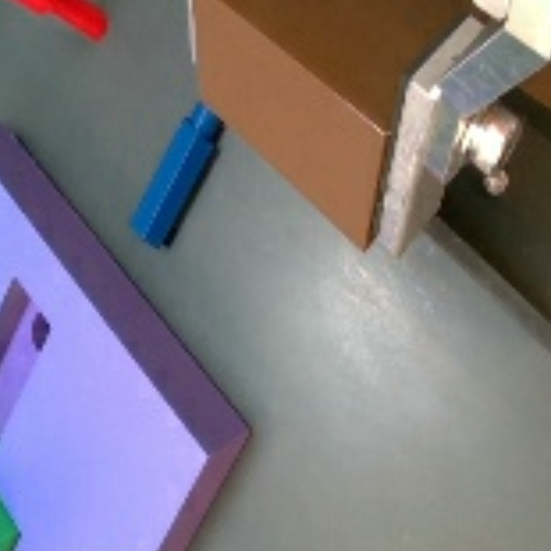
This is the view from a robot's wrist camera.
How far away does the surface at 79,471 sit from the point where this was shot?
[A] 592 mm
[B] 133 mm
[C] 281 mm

C

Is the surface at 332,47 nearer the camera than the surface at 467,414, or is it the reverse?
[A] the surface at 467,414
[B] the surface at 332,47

B

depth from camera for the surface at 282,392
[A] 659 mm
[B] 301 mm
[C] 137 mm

B

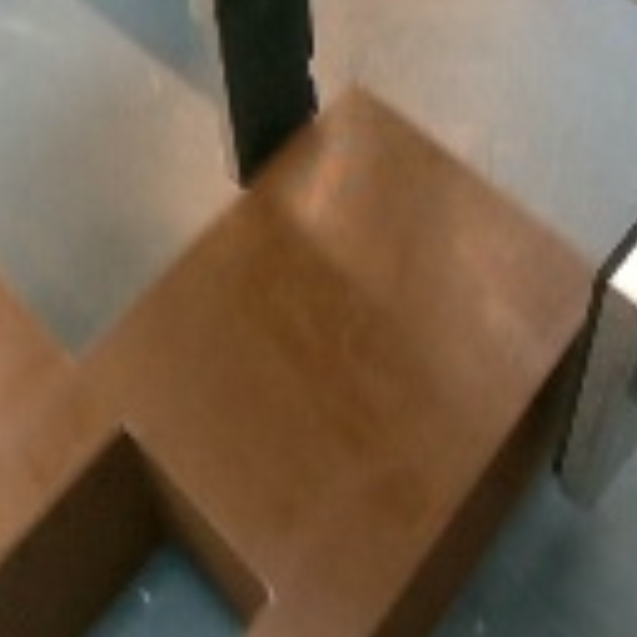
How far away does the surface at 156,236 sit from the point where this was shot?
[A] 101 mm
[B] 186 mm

B

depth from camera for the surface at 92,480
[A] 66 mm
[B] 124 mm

B

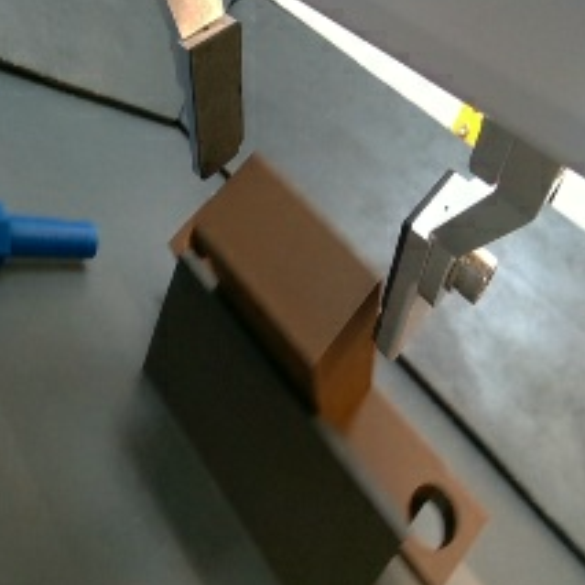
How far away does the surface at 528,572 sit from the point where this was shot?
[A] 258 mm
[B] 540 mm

A

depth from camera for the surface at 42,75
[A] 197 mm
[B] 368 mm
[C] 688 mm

B

